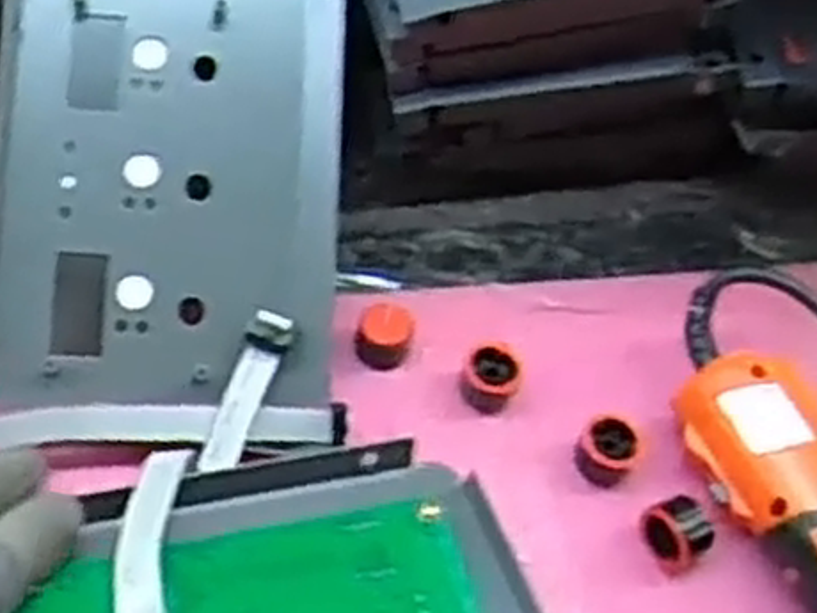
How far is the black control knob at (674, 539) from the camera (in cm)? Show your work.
Edges: (652, 505), (697, 562)
Actual size ≈ 2.6 cm
Apparent size = √((697 − 652)² + (562 − 505)²) = 73 px
Focal length ≈ 1350 px
Distance = focal length × actual size / apparent size = 1350 × 2.6 / 73 = 48.1 cm
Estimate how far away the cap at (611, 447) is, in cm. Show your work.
Edges: (606, 415), (606, 488)
Actual size ≈ 2.7 cm
Apparent size = 488 − 415 = 73 px
Distance = focal length × actual size / apparent size = 1350 × 2.7 / 73 = 49.9 cm
